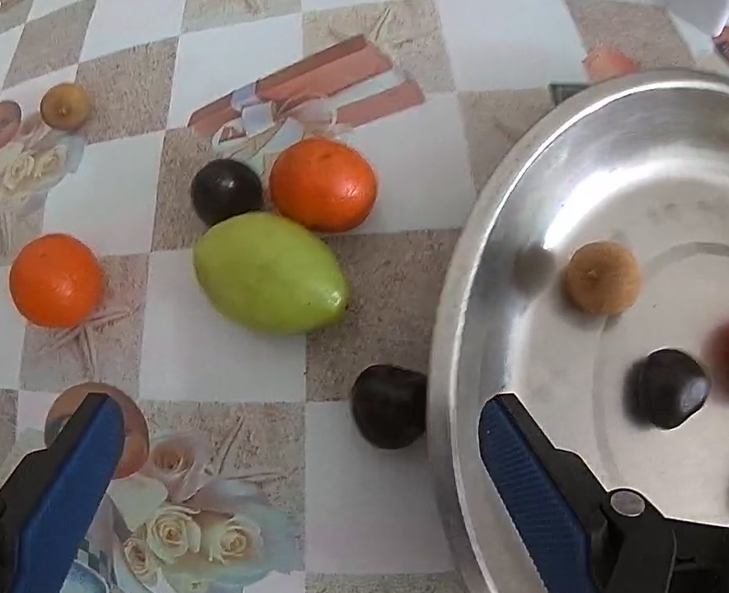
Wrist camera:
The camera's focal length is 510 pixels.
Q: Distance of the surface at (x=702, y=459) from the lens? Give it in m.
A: 0.151 metres
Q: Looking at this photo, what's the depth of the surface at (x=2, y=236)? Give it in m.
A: 0.209 metres
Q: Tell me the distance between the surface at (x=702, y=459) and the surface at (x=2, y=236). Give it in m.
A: 0.329 metres
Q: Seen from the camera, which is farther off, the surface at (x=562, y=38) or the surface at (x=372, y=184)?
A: the surface at (x=562, y=38)
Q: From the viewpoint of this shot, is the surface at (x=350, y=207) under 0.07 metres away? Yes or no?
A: no
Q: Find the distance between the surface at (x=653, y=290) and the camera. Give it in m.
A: 0.170 metres
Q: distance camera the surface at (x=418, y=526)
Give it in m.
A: 0.158 metres
